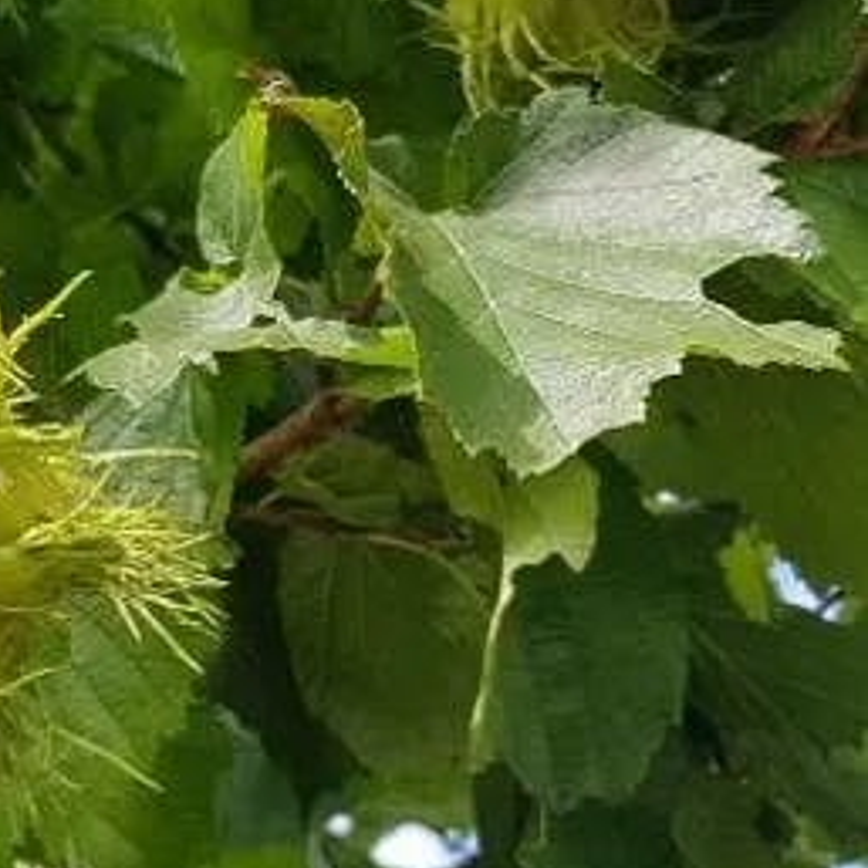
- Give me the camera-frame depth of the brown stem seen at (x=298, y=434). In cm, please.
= 68.4
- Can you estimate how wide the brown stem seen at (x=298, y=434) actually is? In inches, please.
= 0.2
